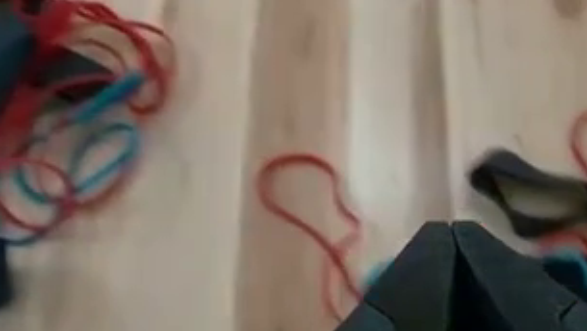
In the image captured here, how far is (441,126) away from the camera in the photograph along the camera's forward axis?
0.879 feet

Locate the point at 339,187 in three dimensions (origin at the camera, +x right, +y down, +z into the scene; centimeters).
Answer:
(2.0, 0.9, 26.2)

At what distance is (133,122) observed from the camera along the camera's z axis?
10.99 inches

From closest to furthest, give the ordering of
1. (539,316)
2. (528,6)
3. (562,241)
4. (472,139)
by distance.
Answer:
(539,316) → (562,241) → (472,139) → (528,6)

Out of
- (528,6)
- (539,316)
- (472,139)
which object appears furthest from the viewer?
(528,6)

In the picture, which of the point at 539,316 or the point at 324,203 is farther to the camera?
the point at 324,203

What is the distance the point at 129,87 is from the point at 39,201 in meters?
0.058

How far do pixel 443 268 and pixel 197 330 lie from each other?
0.591 ft

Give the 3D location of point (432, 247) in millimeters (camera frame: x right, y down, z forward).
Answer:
(21, 12, 90)

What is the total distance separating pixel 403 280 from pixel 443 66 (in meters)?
0.216

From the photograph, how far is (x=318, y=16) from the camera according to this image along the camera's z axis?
29.4 centimetres

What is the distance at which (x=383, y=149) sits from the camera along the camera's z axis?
0.267 metres

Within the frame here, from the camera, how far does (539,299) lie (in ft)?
0.233

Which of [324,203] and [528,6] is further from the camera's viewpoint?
[528,6]

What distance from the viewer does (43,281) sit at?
0.850ft

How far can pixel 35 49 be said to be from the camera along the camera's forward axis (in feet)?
0.888

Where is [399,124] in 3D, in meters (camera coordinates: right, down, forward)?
(0.047, -0.018, 0.270)

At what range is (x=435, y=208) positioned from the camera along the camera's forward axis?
255mm

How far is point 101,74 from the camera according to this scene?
0.279 metres

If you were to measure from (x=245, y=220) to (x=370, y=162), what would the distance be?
0.057 metres

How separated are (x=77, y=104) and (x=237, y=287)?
0.337ft

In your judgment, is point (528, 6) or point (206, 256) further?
point (528, 6)

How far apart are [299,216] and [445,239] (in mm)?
166
